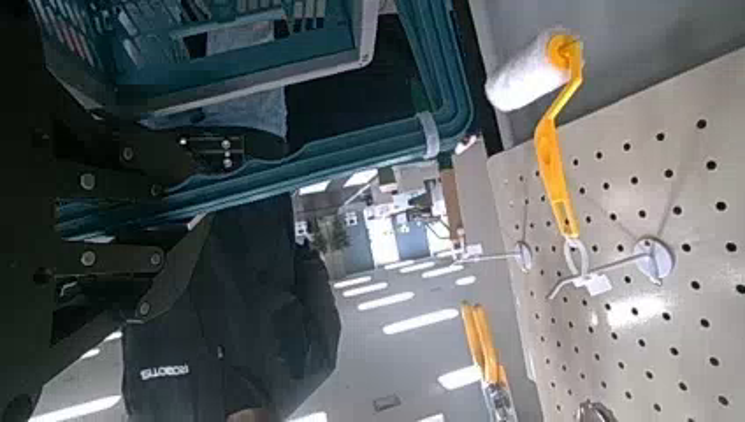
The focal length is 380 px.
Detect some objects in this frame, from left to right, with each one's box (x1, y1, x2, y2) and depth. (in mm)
1. metal pegboard hook: [453, 241, 532, 273], 479 mm
2. yellow paint roller: [485, 30, 583, 239], 268 mm
3. white pegboard: [488, 49, 745, 422], 289 mm
4. yellow handled tool: [534, 33, 583, 239], 264 mm
5. metal pegboard hook: [546, 237, 675, 299], 309 mm

